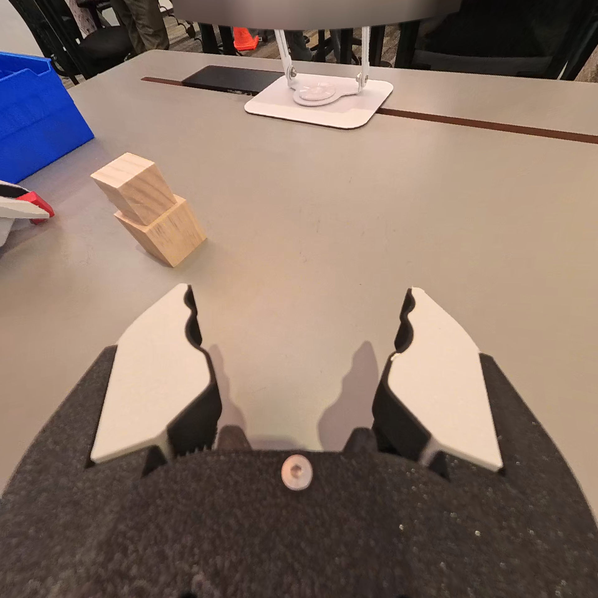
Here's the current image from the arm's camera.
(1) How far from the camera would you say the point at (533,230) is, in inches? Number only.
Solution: 9.6
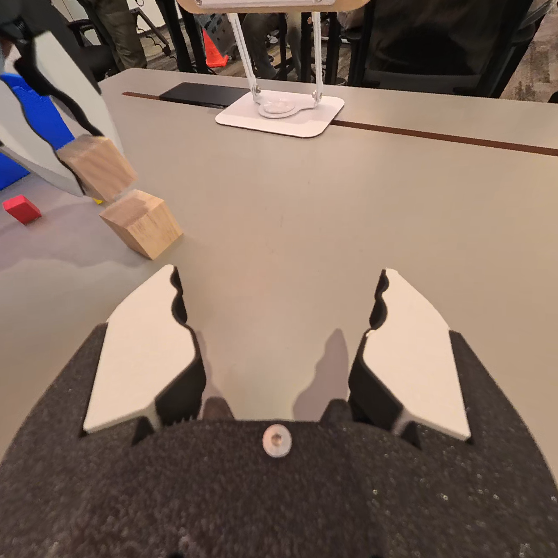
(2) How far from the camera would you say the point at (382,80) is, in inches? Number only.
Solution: 36.5
